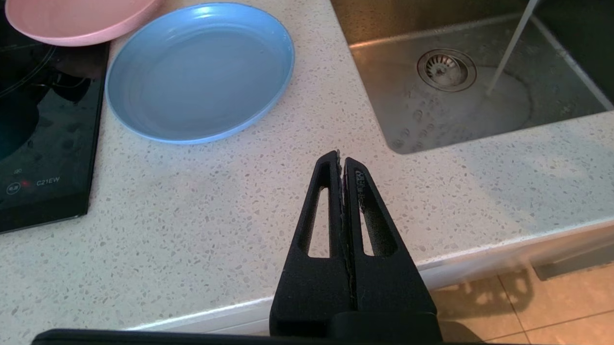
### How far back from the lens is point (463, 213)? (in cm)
About 26 centimetres

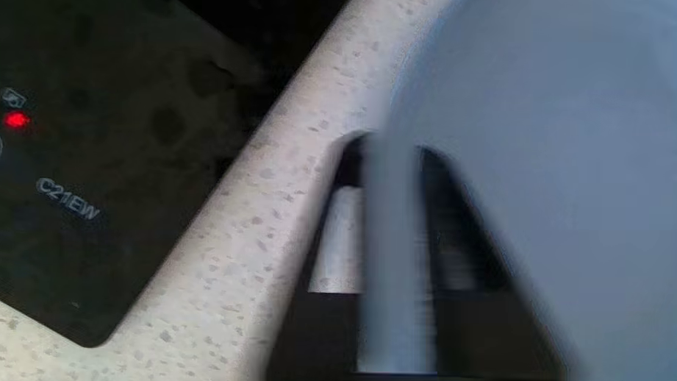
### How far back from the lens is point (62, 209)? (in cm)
About 16 centimetres

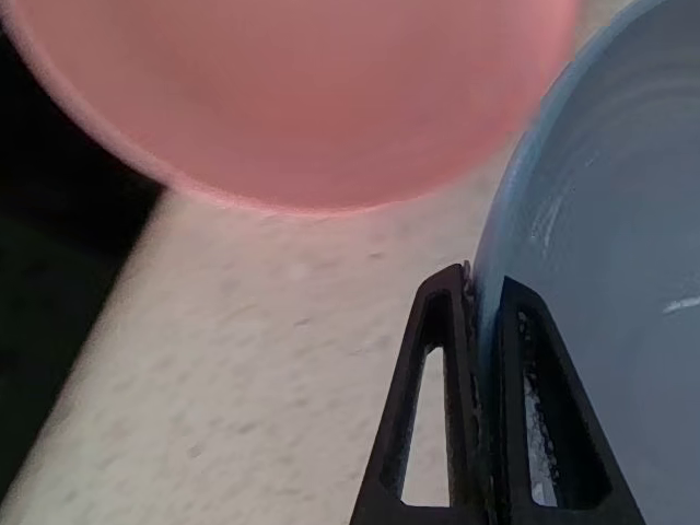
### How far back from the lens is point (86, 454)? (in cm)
About 25 centimetres

